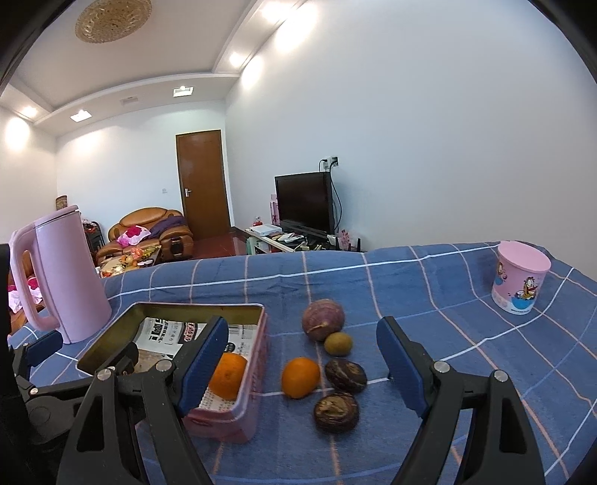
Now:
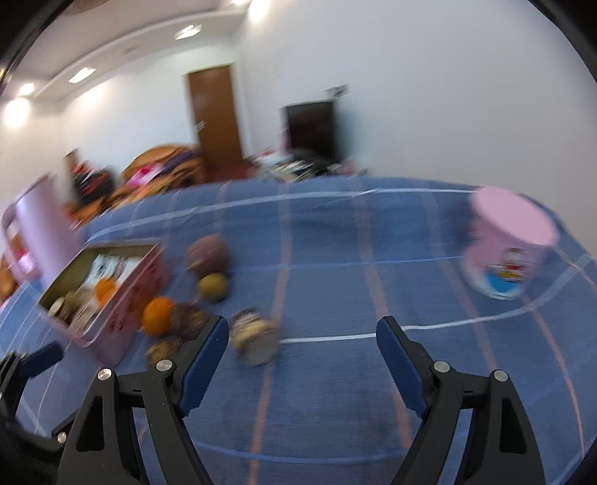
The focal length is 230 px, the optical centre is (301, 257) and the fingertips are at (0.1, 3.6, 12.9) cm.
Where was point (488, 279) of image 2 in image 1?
[516, 301]
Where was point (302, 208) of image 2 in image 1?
[383, 273]
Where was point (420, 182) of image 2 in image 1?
[453, 246]
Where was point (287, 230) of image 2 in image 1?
[376, 292]
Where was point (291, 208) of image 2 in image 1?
[374, 274]
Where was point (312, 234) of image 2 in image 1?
[395, 293]
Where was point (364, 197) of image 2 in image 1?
[425, 261]
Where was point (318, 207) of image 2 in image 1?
[395, 271]
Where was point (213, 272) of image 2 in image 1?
[337, 331]
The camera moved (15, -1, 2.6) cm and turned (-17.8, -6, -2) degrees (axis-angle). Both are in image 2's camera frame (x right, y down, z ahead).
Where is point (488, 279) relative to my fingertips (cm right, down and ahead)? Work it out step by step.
In image 1: (516, 301)
Lens distortion: too large to triangulate
Depth ~ 16.8 cm
Right of the camera ~ 18.3 cm
Down from the camera ~ 2.1 cm
Offset = (right, down, depth) - fingertips = (18.3, 2.1, 16.8) - (0.1, 3.6, 12.9) = (18.2, -1.5, 3.9) cm
Between the fingers? no
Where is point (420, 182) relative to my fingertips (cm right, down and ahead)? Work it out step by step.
In image 1: (453, 246)
Lens distortion: too large to triangulate
Depth ~ 26.1 cm
Right of the camera ~ 15.6 cm
Down from the camera ~ -9.8 cm
Offset = (right, down, depth) - fingertips = (15.6, -9.8, 26.1) - (0.1, 3.6, 12.9) = (15.5, -13.4, 13.2) cm
Between the fingers? no
